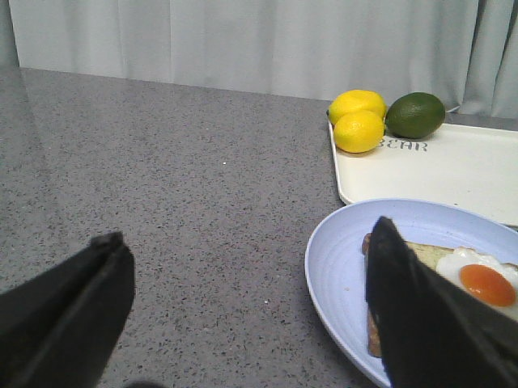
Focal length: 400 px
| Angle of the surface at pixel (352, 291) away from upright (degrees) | 88 |
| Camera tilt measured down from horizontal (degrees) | 33 |
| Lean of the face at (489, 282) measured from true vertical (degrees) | 79 |
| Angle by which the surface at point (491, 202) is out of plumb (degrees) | 89 |
